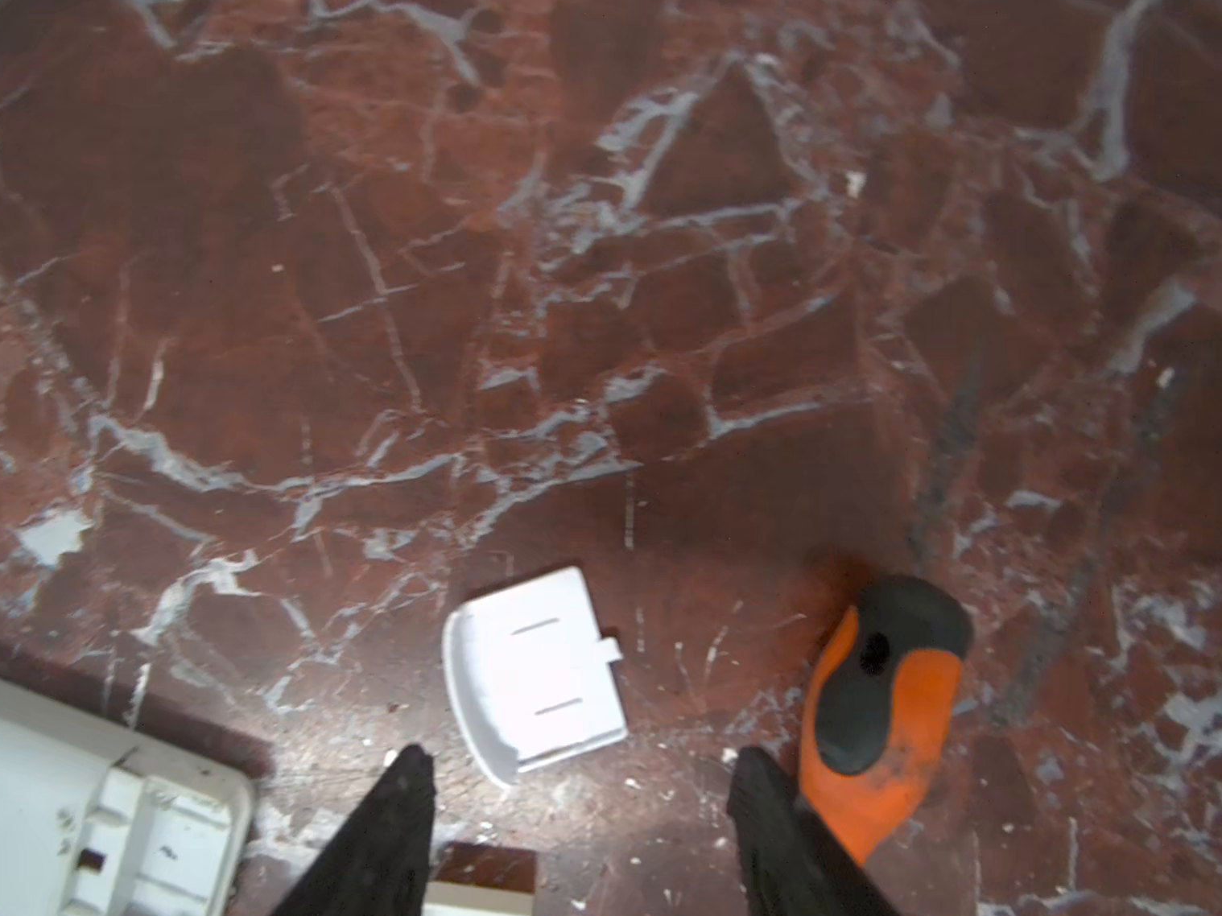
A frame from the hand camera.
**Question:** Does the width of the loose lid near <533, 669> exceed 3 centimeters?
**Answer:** yep

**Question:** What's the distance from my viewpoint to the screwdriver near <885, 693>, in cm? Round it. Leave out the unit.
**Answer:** 13

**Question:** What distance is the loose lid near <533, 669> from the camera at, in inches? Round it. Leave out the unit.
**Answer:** 6

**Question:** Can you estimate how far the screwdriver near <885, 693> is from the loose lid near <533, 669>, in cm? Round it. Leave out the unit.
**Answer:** 9

